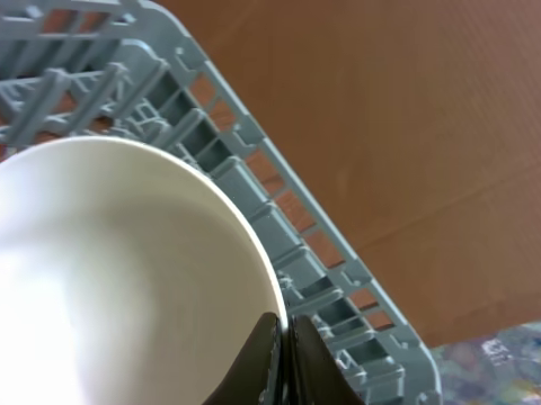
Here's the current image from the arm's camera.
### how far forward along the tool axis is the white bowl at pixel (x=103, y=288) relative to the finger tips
3.4 cm

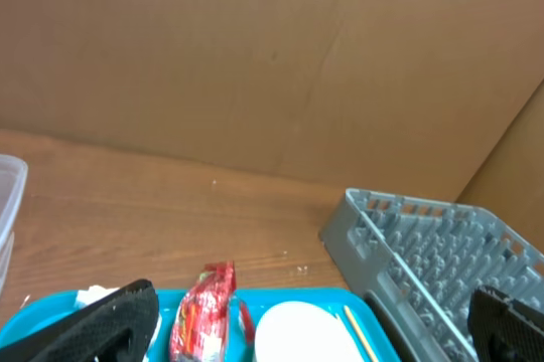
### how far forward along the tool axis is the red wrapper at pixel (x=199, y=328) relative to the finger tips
17.1 cm

